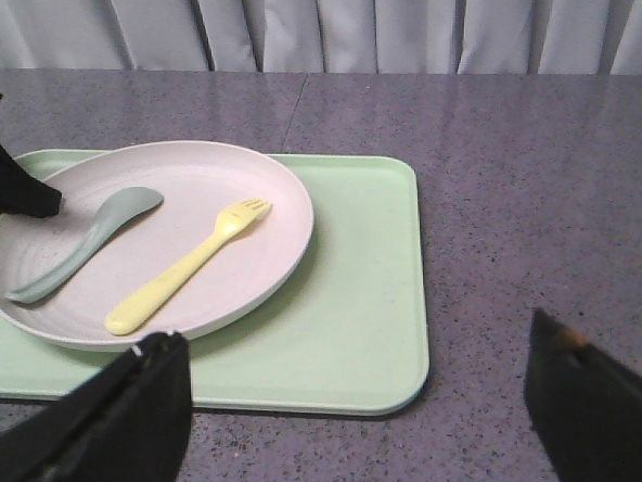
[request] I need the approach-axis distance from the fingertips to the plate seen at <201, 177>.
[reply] 14 in along the approach axis.
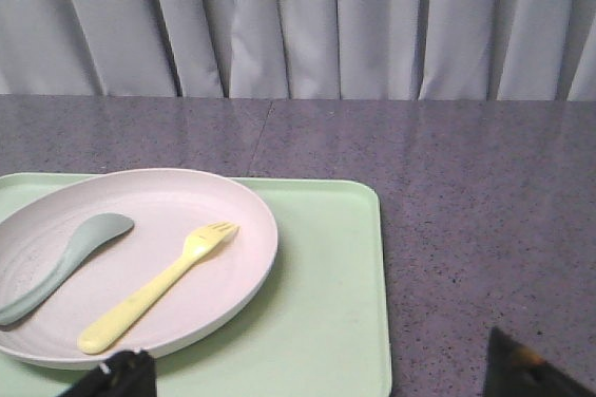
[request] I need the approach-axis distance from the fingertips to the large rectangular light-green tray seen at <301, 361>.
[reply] 7 in along the approach axis.
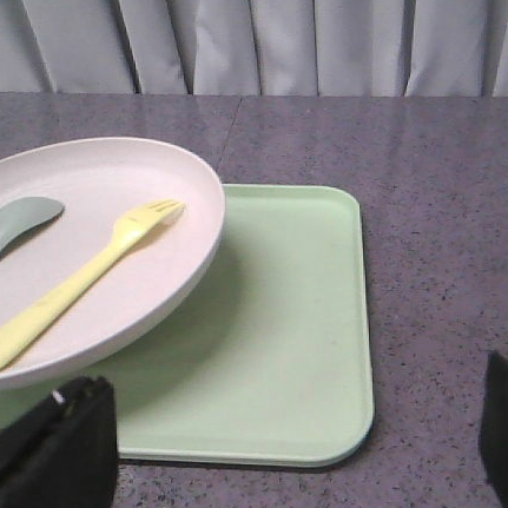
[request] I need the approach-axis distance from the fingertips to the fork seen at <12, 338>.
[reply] 8 in along the approach axis.
